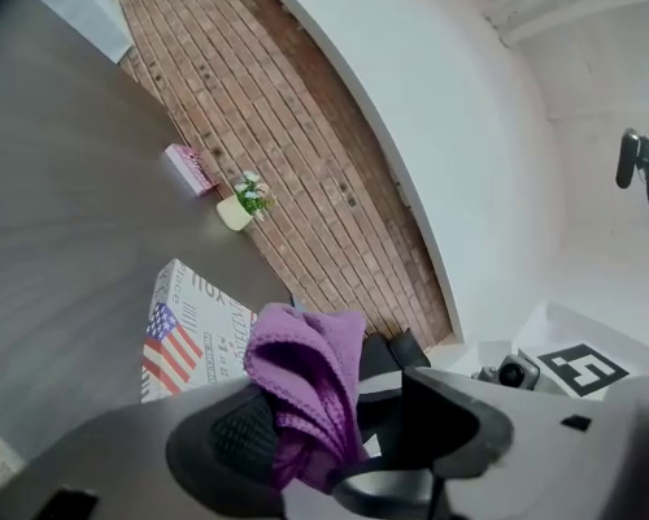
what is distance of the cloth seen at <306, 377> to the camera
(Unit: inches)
The depth is 3.0 inches.
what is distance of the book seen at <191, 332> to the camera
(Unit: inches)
The depth is 6.8 inches.
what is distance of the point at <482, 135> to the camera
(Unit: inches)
The depth is 28.7 inches.
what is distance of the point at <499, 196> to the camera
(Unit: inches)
The depth is 32.2 inches.
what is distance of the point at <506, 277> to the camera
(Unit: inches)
The depth is 37.5 inches.
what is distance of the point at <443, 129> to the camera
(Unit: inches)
The depth is 27.2 inches.
